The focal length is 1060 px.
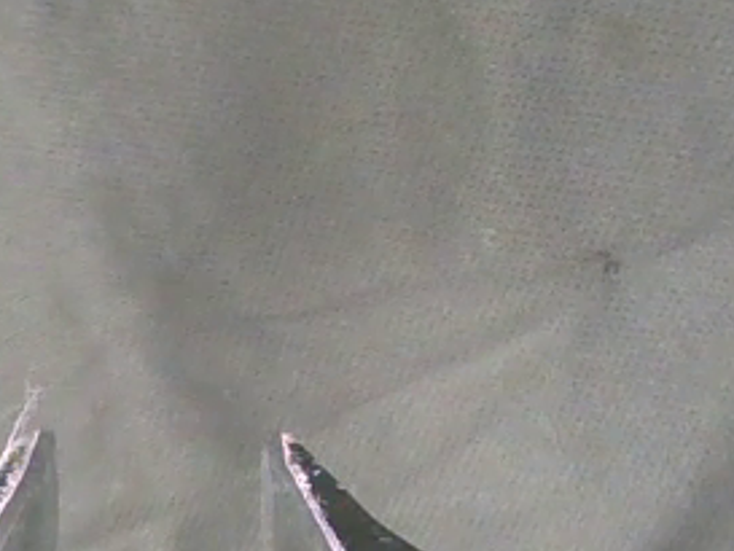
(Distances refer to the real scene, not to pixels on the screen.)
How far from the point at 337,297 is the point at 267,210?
20 mm

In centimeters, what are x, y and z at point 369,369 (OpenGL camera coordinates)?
(0.0, -1.7, -19.1)

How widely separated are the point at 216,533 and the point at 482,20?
0.342 feet

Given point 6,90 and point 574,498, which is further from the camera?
point 574,498

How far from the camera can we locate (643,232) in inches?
7.32

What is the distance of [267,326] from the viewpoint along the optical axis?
188mm

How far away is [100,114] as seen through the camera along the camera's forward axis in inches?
6.94

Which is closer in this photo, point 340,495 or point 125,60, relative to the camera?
point 340,495

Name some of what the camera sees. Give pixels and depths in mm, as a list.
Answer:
- flat cloth [122, 73]: 175 mm

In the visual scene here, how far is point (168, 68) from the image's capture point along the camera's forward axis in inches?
6.88

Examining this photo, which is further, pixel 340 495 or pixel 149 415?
pixel 149 415

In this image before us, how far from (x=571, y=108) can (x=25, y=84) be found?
0.297 ft

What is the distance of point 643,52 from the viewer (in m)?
0.178

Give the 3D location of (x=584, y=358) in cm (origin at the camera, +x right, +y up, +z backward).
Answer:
(3.7, -1.5, -19.2)

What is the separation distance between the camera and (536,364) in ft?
0.629

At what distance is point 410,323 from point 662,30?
62 mm

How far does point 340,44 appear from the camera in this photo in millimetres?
175

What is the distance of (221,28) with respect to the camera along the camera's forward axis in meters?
0.173
